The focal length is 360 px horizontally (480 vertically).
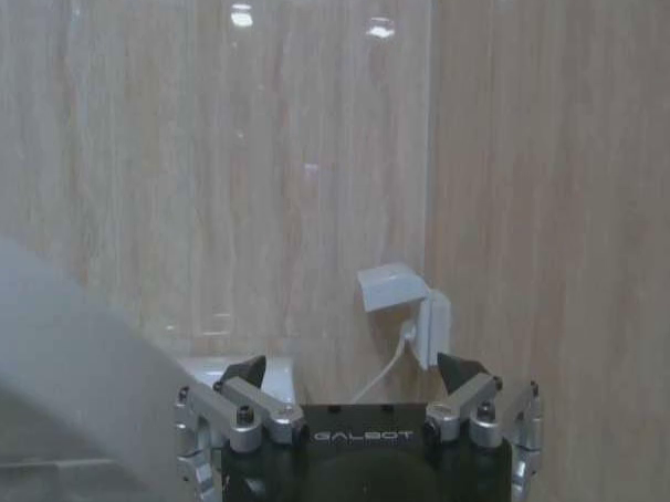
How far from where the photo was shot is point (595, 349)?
29.2 centimetres

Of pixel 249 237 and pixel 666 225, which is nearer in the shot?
pixel 666 225

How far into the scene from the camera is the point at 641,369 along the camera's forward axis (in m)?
0.251

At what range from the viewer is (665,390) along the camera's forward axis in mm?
235

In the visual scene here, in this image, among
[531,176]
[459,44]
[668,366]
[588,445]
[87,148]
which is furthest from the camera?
[87,148]

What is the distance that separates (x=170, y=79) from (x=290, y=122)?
221 mm

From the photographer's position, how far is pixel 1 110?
25.42 inches

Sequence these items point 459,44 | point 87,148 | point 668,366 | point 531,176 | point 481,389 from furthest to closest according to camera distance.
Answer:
point 87,148 → point 459,44 → point 531,176 → point 668,366 → point 481,389

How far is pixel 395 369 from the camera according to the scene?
2.304 feet

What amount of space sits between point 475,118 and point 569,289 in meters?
0.253

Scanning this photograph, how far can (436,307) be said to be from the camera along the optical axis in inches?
22.53

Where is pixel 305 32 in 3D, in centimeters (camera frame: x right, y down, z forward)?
(-5.3, -30.0, 66.4)

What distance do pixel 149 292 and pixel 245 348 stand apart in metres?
0.195

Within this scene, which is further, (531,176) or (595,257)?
(531,176)

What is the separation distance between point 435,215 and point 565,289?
1.112 feet

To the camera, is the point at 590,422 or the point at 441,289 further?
the point at 441,289

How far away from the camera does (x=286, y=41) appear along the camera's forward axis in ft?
2.175

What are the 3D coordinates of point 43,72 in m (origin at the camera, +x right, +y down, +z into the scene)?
(-0.514, -0.236, 0.645)

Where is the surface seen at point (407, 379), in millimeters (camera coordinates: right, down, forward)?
(143, 189, 701)

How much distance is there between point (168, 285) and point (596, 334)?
2.142 feet

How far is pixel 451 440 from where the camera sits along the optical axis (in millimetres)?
132

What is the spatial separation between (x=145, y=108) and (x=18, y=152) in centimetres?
23.0

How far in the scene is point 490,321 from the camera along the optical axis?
1.511ft
